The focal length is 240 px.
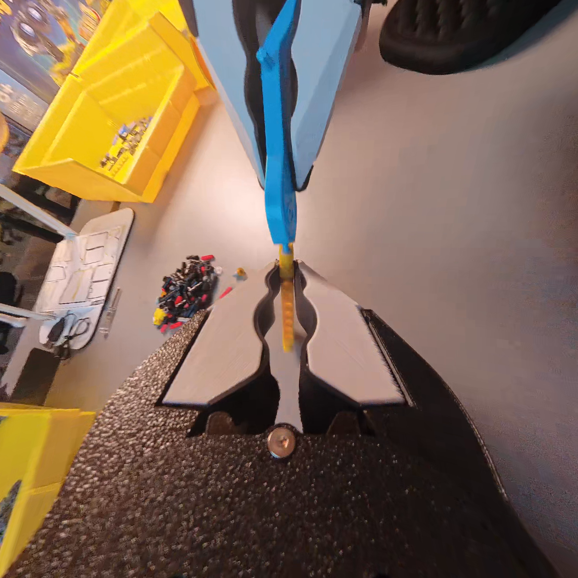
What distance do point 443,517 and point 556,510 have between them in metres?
0.131

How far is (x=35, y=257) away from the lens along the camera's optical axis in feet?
8.692

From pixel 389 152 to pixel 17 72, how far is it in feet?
2.089

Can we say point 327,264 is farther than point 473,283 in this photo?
Yes

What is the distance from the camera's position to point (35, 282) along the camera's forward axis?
7.898ft

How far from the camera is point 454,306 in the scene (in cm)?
15.3

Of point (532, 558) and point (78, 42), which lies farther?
point (78, 42)

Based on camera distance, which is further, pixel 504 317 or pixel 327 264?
pixel 327 264

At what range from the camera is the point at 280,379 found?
191 millimetres

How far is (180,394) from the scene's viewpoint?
0.065 meters

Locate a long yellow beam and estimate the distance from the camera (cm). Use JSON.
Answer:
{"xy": [287, 308], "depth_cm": 14.5}

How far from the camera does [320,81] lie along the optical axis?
9.6 cm

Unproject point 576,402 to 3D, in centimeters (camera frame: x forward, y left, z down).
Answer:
(11.7, -13.9, 5.5)

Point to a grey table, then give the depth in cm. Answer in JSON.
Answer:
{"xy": [438, 250], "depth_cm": 16.7}

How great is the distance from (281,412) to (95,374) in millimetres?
266

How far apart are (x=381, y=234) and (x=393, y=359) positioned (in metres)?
0.137

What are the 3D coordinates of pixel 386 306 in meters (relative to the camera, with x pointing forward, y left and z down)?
(0.172, -0.069, 0.012)

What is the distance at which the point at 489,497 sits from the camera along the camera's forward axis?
4.8 centimetres

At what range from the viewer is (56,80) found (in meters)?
0.450
